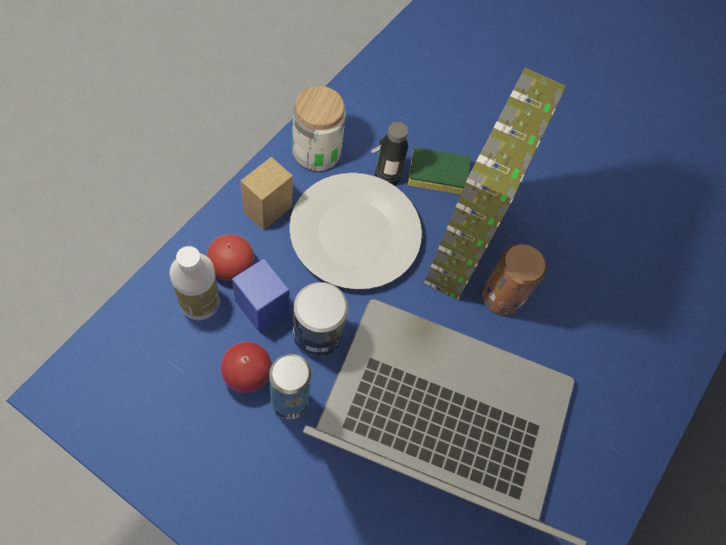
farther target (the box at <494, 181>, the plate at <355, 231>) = plate
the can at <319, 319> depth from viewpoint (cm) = 96.8
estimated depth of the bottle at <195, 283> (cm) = 96.8
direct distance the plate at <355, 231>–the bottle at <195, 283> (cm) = 29.5
